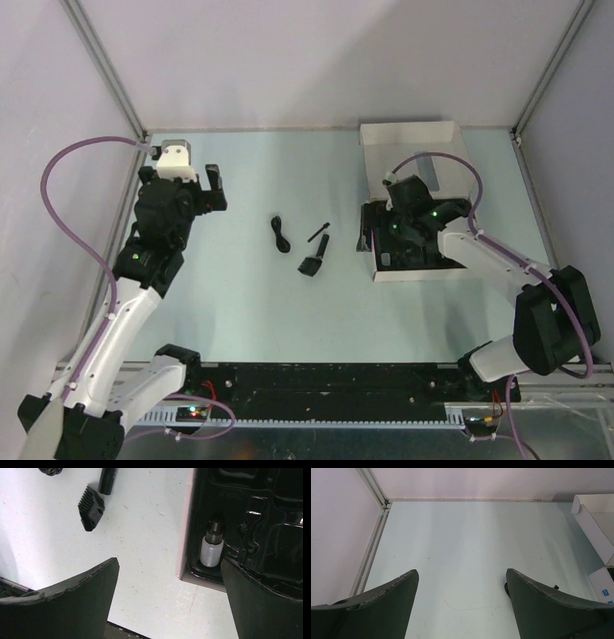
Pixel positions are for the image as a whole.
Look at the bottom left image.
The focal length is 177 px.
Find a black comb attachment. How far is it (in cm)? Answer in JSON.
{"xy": [92, 508], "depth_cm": 26.0}
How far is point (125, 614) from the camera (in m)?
0.33
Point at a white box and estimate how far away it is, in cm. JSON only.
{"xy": [187, 520], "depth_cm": 16.6}
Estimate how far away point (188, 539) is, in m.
0.18
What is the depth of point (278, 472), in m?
0.16
